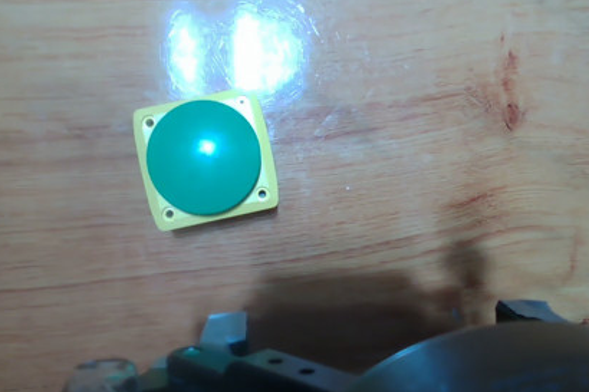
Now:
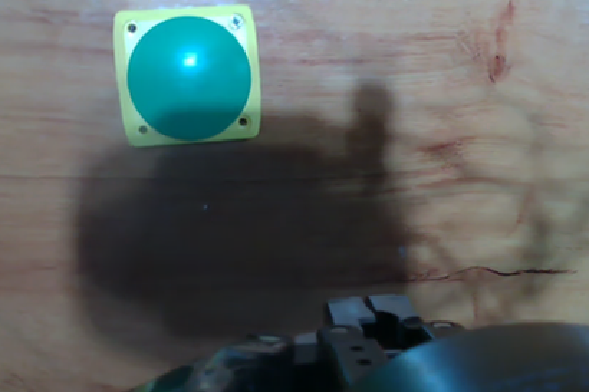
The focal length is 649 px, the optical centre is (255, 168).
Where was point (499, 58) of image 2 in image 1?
[511, 106]
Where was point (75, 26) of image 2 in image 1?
[107, 137]
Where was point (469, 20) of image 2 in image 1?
[473, 76]
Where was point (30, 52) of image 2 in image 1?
[70, 166]
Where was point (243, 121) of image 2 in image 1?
[262, 193]
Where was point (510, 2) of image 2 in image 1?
[510, 52]
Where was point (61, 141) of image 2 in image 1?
[104, 245]
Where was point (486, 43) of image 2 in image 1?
[495, 94]
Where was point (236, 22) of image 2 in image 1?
[242, 102]
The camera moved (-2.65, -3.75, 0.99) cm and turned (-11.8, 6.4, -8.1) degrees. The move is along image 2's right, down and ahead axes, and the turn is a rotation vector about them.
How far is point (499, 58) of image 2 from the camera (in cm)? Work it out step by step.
Match in image 1: (511, 106)
Lens distortion: small
Without the rotation = (511, 106) rotated by (11.8, -6.4, 8.1) degrees = (453, 4)
Parallax in y = 4 - 58 = -54 px
Pixels from centre = 4 - 168 = -164 px
Depth = (focal length * move down - pixels from centre * move ahead) / parallax = (649 * (-3.75) - (-164) * 0.99) / (-54) = (-2433.75 - (-162.36)) / (-54) = -2271.39 / (-54) = 42.1 cm
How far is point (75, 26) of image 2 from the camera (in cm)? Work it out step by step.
Match in image 1: (107, 137)
Lens distortion: small
Without the rotation = (107, 137) rotated by (11.8, -6.4, 8.1) degrees = (38, -31)
Parallax in y = -31 - 26 = -57 px
Pixels from centre = -31 - 168 = -199 px
Depth = (focal length * move down - pixels from centre * move ahead) / parallax = (649 * (-3.75) - (-199) * 0.99) / (-57) = (-2433.75 - (-197.01)) / (-57) = -2236.74 / (-57) = 39.2 cm
